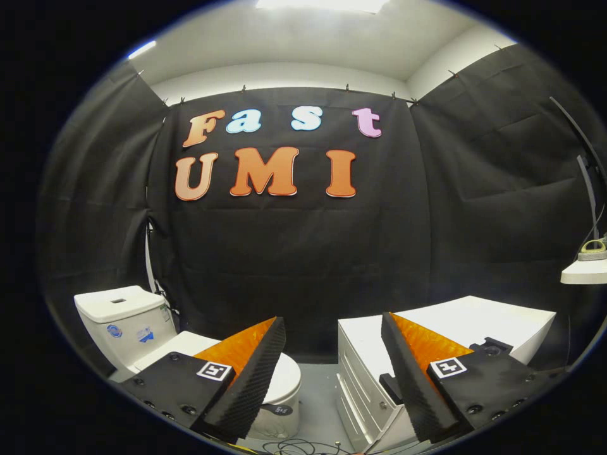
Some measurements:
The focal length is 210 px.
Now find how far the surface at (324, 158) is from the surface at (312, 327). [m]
1.139 meters.
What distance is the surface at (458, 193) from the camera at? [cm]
92.8 centimeters.
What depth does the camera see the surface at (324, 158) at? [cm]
113.8 centimeters.
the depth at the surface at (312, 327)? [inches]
43.3 inches.
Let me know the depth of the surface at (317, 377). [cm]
86.1 centimeters.
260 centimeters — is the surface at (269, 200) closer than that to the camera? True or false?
True.
